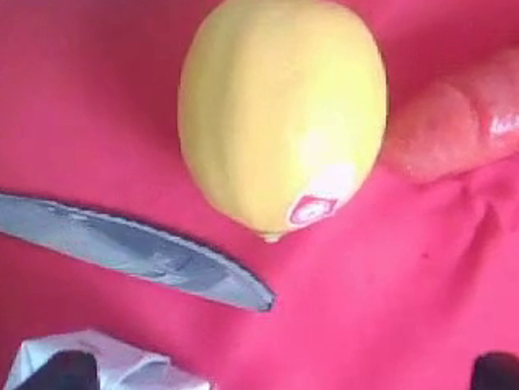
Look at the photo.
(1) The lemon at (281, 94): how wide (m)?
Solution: About 0.056m
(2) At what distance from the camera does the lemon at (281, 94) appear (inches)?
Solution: About 7.7in
